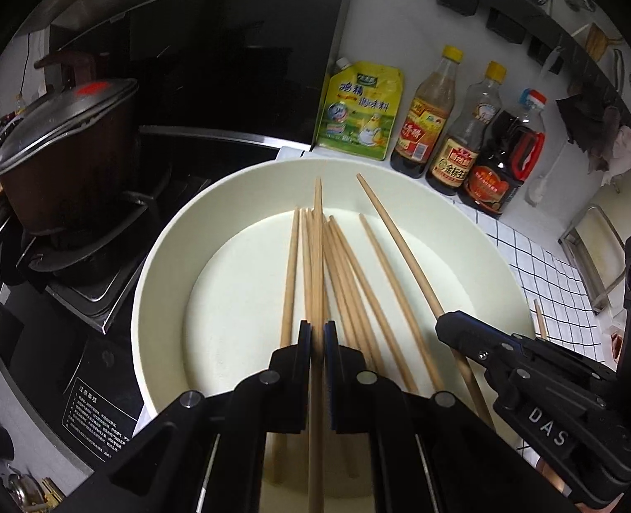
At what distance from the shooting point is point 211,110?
0.374 m

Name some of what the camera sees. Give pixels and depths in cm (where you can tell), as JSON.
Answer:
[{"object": "metal rack", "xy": [595, 256]}, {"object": "cream round bowl", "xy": [164, 252], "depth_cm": 14.2}, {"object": "dark lidded pot", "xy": [57, 152]}, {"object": "chopstick", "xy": [318, 244], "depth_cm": 21.3}, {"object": "yellow pouch", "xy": [359, 107], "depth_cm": 38.0}]

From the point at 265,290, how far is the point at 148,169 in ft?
0.658

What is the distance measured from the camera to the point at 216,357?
155mm

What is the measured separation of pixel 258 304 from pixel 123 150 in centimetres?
20.2

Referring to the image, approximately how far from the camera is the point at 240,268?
0.670ft

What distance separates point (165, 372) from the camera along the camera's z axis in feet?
0.376

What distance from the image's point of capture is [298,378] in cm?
7.8

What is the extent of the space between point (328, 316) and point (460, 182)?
358 mm

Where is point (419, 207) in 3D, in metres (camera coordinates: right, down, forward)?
(0.108, -0.052, 0.246)

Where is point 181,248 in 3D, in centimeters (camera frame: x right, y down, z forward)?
(-9.5, -0.6, 16.2)

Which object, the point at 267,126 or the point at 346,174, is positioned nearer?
the point at 346,174

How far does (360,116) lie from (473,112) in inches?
7.65

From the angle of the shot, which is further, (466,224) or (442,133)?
(442,133)

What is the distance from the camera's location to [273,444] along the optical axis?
0.121 meters

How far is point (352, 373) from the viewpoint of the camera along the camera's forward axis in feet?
0.266

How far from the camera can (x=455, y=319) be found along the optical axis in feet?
0.420
